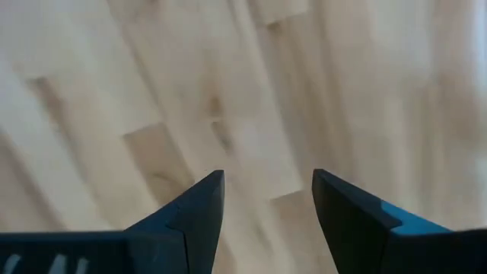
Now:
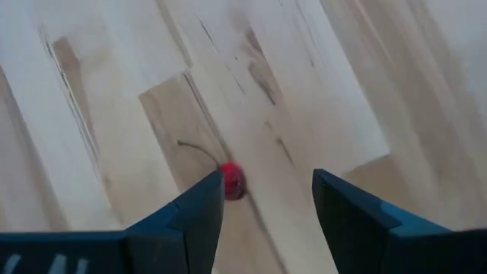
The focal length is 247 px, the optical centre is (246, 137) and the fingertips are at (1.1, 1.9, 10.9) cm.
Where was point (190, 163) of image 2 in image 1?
[165, 189]
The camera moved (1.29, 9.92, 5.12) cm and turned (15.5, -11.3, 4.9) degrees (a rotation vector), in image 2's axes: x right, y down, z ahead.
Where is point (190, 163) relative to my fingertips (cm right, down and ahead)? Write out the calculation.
Match in image 1: (165, 189)
Lens distortion: small
With the camera's turn undone = (165, 189) rotated by (-15.5, 11.3, -4.9) degrees = (219, 266)
Disparity in y = 266 - 163 = 103 px
Pixels from centre = 266 - 137 = 129 px
Depth = (focal length * move down - pixels from centre * move ahead) / disparity = (247 * 9.92 - 129 * 5.12) / 103 = (2450.24 - 660.48) / 103 = 1789.76 / 103 = 17.4 cm
Right of the camera = (x - centre x) * depth / focal length = (190 - 246) * 17.4 / 247 = -3.9 cm
Down from the camera = (y - centre y) * depth / focal length = (163 - 137) * 17.4 / 247 = 1.8 cm
From the fingertips = (right, down, depth) - fingertips = (-3.9, 1.8, 17.4) - (1.1, 1.9, 10.9) = (-5.0, -0.1, 6.5) cm
Is that point where the fingertips would close? no
